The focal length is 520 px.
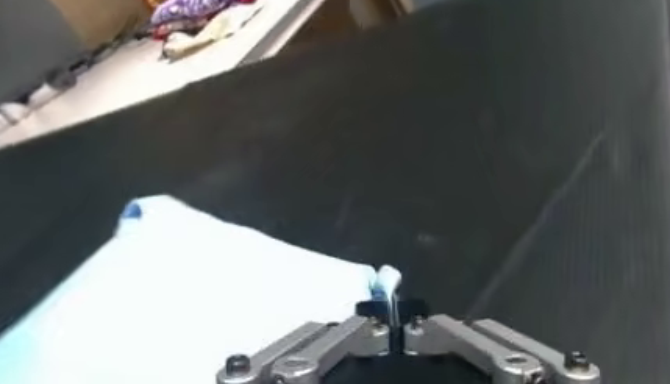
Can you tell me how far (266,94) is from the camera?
541 mm

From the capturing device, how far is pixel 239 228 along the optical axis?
0.366 m

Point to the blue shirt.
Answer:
[177,319]

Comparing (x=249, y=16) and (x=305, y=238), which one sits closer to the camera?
(x=305, y=238)

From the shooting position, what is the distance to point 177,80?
813 mm

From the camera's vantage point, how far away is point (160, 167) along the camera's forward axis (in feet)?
1.841

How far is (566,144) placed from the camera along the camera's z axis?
0.256m

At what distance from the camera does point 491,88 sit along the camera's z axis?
32.6 centimetres

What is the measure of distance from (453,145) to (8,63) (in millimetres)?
1441

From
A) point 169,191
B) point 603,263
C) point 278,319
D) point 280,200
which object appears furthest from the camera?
point 169,191

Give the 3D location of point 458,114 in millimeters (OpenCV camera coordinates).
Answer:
(80, -50, 327)

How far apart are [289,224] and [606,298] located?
208 millimetres

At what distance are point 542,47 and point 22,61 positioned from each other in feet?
4.779

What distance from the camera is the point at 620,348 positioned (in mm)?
175

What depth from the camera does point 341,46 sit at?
52.2cm

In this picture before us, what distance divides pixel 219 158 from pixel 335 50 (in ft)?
0.522

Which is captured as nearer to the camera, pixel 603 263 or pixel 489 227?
pixel 603 263

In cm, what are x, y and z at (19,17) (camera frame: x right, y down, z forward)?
(-82.4, -45.6, 138.1)
